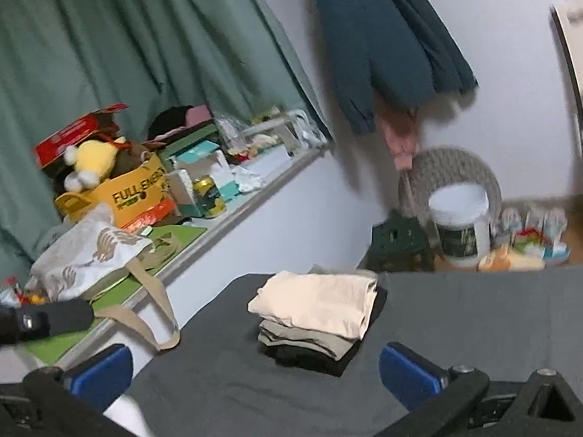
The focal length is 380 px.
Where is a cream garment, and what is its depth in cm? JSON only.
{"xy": [332, 304], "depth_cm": 66.4}
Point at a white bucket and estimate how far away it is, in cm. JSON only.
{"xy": [457, 208], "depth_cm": 130.1}
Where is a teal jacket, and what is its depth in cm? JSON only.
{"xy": [389, 44], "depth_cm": 109.2}
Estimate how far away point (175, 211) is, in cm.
121.2
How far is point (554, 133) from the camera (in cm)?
120.4
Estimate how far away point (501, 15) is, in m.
1.061
